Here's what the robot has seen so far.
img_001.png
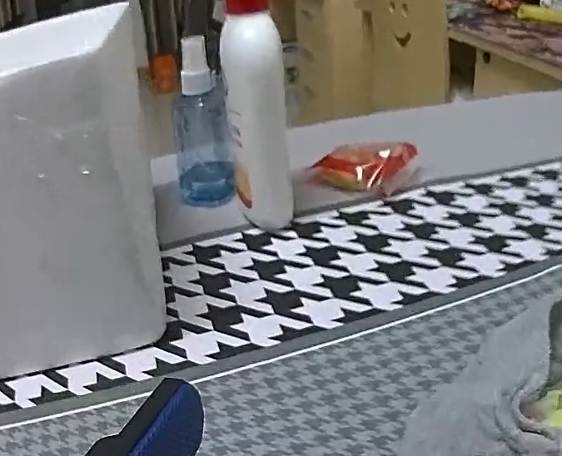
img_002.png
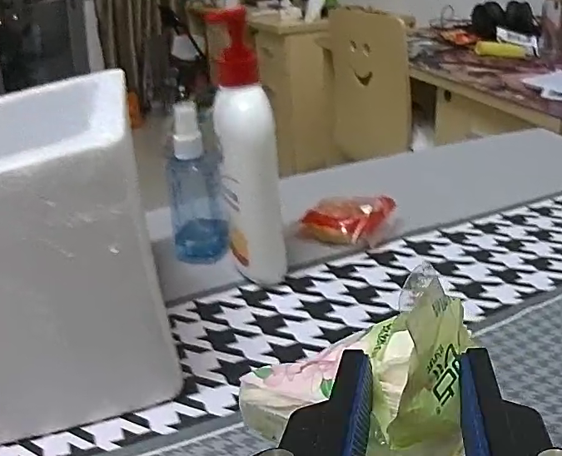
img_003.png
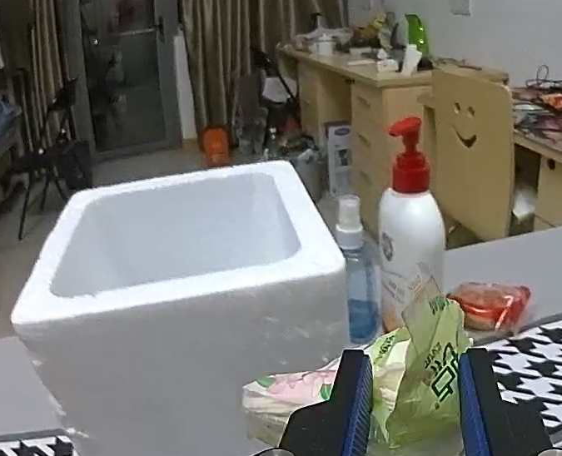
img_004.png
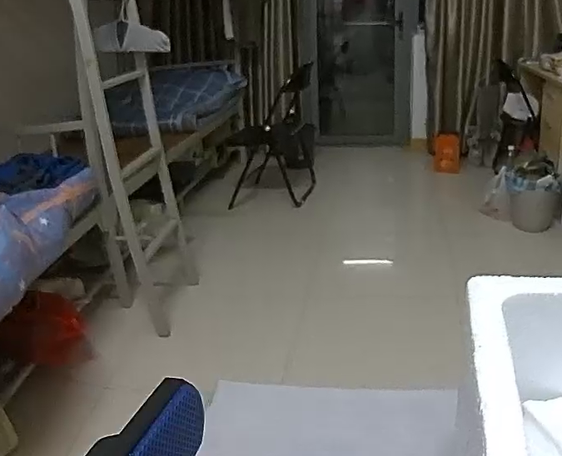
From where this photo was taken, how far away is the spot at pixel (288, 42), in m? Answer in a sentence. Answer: Along the camera's viewing axis, the spot at pixel (288, 42) is 3.498 m out.
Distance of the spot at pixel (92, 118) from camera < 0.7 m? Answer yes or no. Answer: no
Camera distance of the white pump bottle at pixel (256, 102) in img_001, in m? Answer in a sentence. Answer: From the lens, the white pump bottle at pixel (256, 102) in img_001 is about 0.315 m away.
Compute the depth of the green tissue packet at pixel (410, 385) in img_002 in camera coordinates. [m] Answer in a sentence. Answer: The range from the camera to the green tissue packet at pixel (410, 385) in img_002 is 0.104 m.
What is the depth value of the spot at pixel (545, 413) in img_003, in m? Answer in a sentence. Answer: Looking through the camera, the spot at pixel (545, 413) in img_003 is about 0.324 m away.
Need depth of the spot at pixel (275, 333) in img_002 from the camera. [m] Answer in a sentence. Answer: In camera coordinates, the spot at pixel (275, 333) in img_002 has a depth of 0.341 m.
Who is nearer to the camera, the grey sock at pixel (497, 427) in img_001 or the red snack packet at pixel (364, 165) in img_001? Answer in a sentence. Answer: Comparing the grey sock at pixel (497, 427) in img_001 with the red snack packet at pixel (364, 165) in img_001, the nearer to the camera is the grey sock.
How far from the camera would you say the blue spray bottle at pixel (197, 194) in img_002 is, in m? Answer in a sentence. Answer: The distance from the camera to the blue spray bottle at pixel (197, 194) in img_002 is 0.402 m.
